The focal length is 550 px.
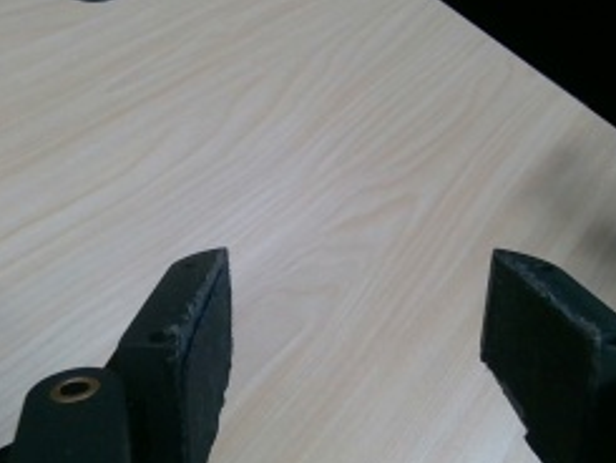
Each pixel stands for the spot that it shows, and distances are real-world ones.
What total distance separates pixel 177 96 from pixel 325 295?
0.167m

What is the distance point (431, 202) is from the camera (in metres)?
0.367

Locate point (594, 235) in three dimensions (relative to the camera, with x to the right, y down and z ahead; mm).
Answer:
(205, 3, 388)

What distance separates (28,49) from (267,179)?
17.5 centimetres

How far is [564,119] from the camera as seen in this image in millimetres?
455

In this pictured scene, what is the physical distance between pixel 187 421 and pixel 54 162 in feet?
0.914

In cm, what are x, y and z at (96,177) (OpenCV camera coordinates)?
(-12.0, -3.0, 31.3)

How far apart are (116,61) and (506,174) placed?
0.930 ft

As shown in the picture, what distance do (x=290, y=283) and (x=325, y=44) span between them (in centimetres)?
21.9

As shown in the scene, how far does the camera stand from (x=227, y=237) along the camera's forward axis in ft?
1.025

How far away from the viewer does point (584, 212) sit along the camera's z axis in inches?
15.70

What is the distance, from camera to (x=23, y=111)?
32.5cm

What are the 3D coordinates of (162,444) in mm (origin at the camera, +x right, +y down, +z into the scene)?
(-20, 29, 72)

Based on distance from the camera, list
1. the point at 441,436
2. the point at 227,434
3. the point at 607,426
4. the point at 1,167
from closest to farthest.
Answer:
1. the point at 607,426
2. the point at 227,434
3. the point at 441,436
4. the point at 1,167

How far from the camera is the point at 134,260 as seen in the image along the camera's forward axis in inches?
11.42

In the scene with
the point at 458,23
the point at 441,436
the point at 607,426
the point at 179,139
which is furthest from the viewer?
the point at 458,23

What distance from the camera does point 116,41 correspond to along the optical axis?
378mm

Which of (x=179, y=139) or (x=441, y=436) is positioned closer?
(x=441, y=436)

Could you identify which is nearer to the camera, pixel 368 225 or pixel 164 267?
pixel 164 267

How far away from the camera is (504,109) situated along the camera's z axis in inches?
17.46

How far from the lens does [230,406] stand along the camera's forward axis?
26.0 centimetres

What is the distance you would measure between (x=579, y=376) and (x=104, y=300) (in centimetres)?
24.5
